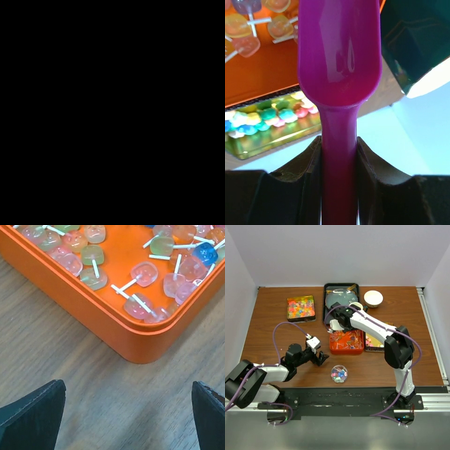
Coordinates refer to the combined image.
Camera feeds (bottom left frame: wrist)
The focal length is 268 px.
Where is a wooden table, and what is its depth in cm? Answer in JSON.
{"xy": [3, 335], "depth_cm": 20.7}
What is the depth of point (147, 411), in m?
0.194
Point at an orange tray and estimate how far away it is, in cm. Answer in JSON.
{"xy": [126, 324], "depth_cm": 15.7}
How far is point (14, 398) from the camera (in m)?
0.189
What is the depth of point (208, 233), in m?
0.256
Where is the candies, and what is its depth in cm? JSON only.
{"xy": [159, 246], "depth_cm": 25.1}
